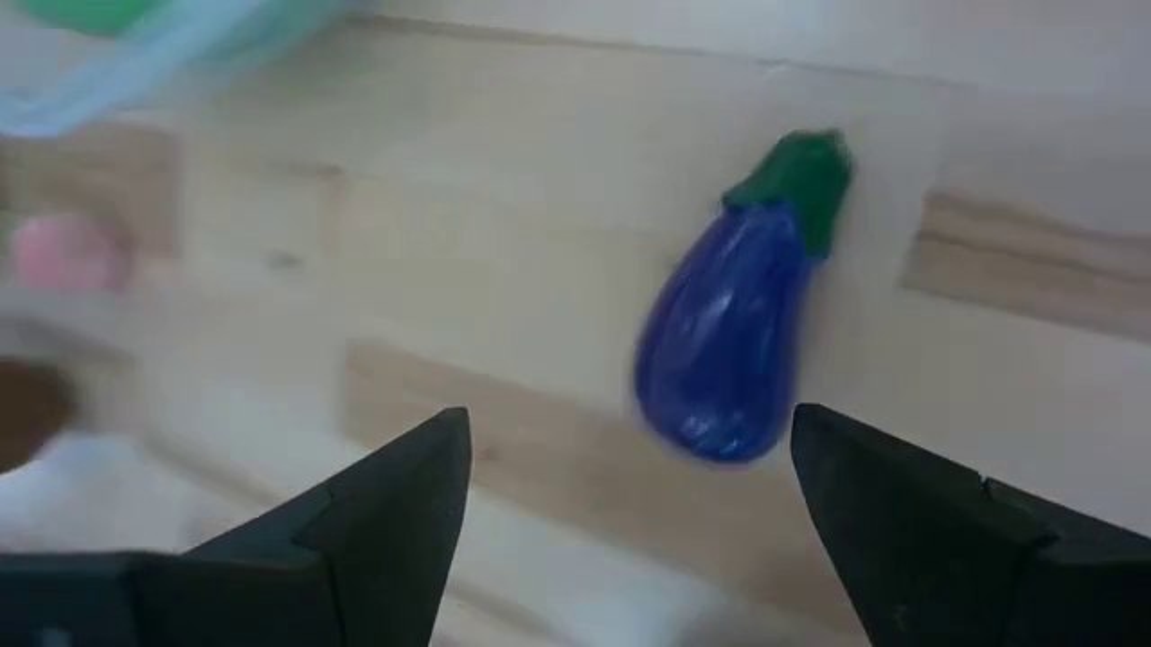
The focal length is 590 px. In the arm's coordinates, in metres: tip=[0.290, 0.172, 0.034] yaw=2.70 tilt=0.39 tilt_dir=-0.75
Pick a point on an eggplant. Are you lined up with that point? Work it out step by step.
Eggplant: pixel (731, 333)
Where the gripper would land: (657, 394)
Gap right in the picture ≈ 0.014 m
Gap up in the picture ≈ 0.014 m
Picture right, in the arm's axes = (cos(yaw), sin(yaw)) = (cos(2.70), sin(2.70)) = (-0.904, 0.427)
Picture up, in the arm's axes = (-sin(yaw), cos(yaw)) = (-0.427, -0.904)
Move = gap right · picture right + gap up · picture up = 0.014 · (-0.904, 0.427) + 0.014 · (-0.427, -0.904) = (-0.019, -0.007) m
New position = tip + move = (0.290, 0.172) + (-0.019, -0.007) = (0.271, 0.165) m
Length of the move = √((-0.019)² + (-0.007)²) = 0.02025 m
Lined up (within 0.02 m)? 0.02025 ≥ 0.02, so no
